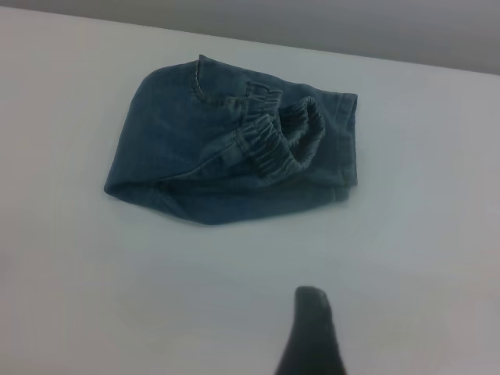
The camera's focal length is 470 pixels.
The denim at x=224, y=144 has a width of thirty centimetres.
